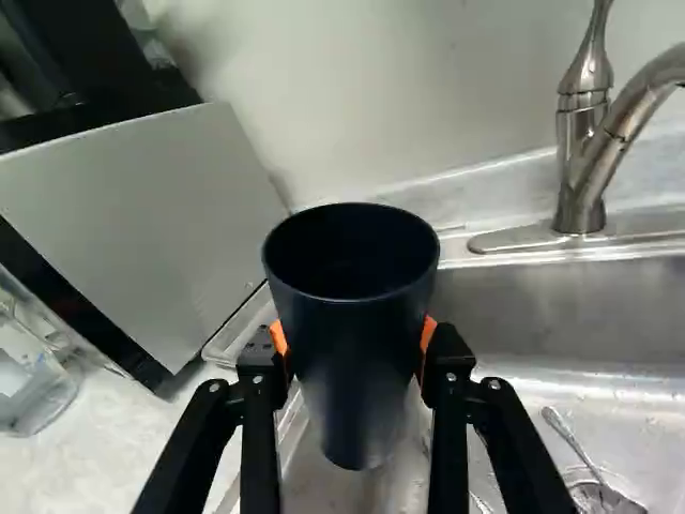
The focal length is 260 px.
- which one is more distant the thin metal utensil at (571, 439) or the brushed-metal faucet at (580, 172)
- The thin metal utensil is further away.
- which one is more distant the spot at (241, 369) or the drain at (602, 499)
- The drain at (602, 499) is further away.
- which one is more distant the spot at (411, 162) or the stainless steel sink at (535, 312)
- The spot at (411, 162) is further away.
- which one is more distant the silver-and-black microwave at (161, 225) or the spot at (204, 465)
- The silver-and-black microwave at (161, 225) is further away.
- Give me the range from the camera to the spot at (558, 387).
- The depth is 36.2 cm.
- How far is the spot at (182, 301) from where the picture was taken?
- The depth is 35.3 cm.
